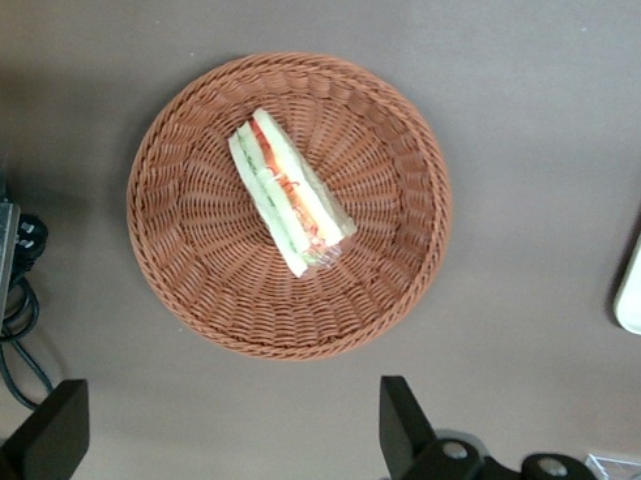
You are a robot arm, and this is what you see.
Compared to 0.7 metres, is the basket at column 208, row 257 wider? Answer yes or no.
no
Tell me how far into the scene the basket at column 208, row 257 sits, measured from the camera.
about 0.516 metres
